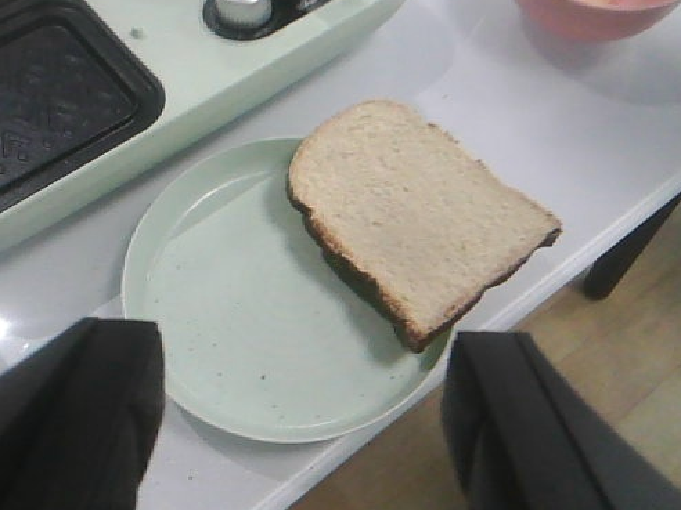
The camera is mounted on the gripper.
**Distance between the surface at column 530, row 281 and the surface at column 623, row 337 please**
100.2 centimeters

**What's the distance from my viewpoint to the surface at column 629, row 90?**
48.3 centimeters

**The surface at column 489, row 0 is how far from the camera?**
51.9 centimeters

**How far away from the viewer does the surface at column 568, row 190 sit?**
44.1 centimeters

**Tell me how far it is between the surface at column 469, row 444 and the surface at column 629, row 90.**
44.7 centimeters

